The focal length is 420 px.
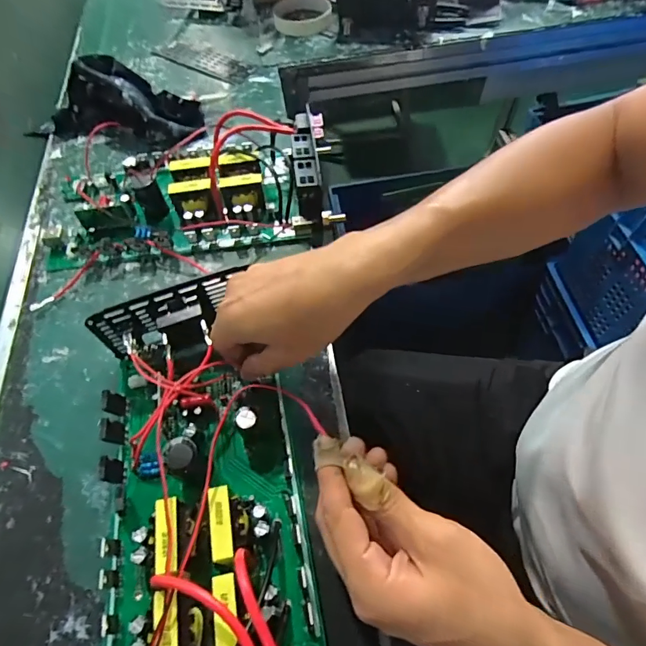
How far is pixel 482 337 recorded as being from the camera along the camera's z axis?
3.745 feet

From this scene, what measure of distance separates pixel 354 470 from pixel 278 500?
0.078 m

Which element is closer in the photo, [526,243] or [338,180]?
[526,243]

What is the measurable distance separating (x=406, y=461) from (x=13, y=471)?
36.2cm

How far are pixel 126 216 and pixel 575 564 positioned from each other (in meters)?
0.486

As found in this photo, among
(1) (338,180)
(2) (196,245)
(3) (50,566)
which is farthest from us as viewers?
(1) (338,180)

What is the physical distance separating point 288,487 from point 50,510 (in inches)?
6.62

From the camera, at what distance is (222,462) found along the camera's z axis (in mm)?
309

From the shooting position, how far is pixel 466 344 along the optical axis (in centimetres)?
115.2

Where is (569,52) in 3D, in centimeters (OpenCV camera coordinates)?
(36.6, -40.3, 62.8)

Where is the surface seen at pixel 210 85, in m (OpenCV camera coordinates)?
(-0.148, -0.312, 0.555)

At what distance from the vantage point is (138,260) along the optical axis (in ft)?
1.331

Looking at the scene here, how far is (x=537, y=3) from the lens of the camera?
61.9cm

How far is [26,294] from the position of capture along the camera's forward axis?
15.44 inches

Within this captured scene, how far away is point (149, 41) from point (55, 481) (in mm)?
620

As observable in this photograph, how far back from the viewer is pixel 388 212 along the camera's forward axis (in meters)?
1.085

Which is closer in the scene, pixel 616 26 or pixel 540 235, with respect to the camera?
pixel 540 235

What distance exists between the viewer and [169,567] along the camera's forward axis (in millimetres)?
240

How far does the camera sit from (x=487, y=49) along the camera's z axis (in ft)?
1.946

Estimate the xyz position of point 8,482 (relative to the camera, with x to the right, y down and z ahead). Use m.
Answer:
(-0.229, 0.116, 0.307)

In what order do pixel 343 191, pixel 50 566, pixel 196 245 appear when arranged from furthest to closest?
1. pixel 343 191
2. pixel 196 245
3. pixel 50 566

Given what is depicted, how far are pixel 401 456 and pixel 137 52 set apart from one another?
655 millimetres
